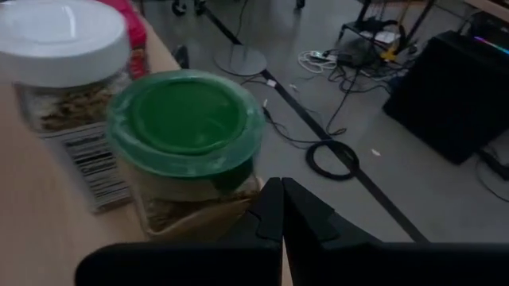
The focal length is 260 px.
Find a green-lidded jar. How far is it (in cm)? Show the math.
Location: (186, 121)
Endpoints: (106, 135), (261, 135)
Span in the image = 261 - 106 = 155 px
Physical span ≈ 4.8 cm
Distance = focal length · physical span / span in the image = 260 · 4.8 / 155 = 8.1 cm
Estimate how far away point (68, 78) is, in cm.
8.7
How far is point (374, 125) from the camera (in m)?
1.74
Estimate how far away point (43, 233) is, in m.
0.14
